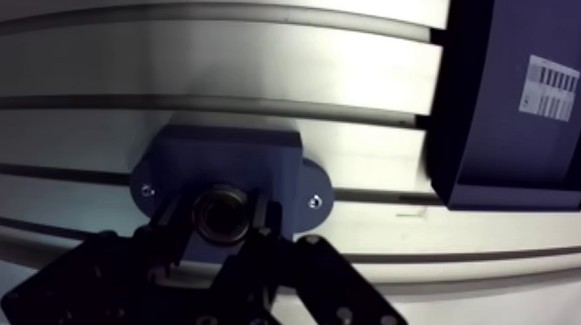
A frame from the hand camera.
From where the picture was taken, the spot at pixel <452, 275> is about 24.5 cm away.
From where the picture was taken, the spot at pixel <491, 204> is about 18.3 cm away.
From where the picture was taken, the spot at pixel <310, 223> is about 20.4 cm away.
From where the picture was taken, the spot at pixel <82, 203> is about 20.7 cm away.
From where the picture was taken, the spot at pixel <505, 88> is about 17.5 cm away.
